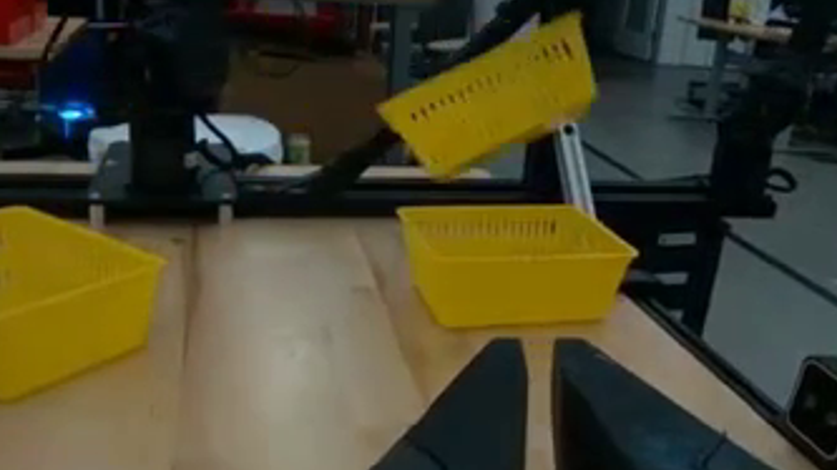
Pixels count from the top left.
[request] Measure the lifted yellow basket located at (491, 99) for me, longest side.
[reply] 150 mm
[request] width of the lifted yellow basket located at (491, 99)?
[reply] 67 mm
